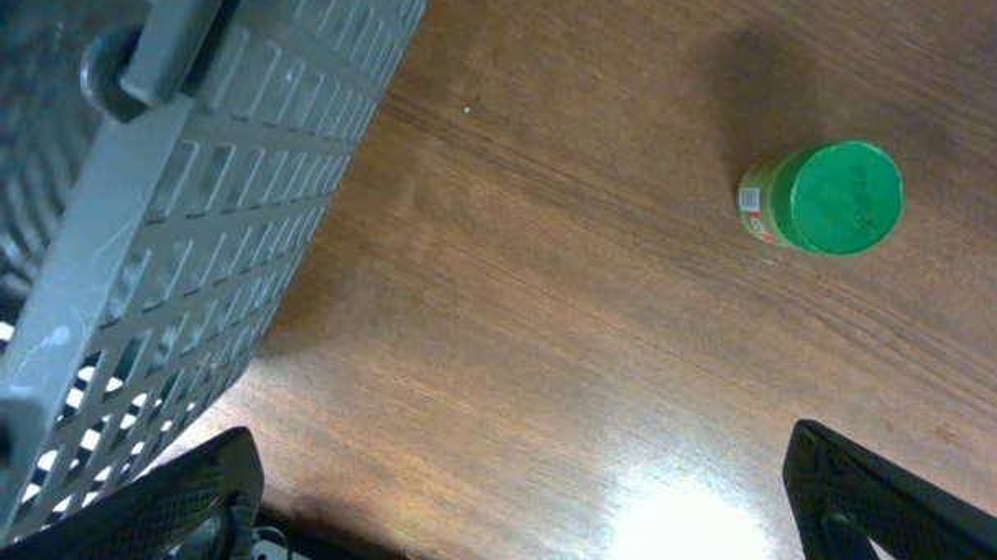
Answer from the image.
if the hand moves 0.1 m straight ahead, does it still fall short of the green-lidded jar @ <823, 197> Yep.
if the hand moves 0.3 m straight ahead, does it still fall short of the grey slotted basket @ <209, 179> Nope.
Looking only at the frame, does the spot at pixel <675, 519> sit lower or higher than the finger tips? Lower.
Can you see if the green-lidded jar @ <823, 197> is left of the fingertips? Nope.
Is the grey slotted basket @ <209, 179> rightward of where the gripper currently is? Nope.
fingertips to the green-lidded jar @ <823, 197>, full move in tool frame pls Right: 0.169 m; down: 0.027 m; forward: 0.220 m.
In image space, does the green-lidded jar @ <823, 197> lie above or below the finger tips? Above.
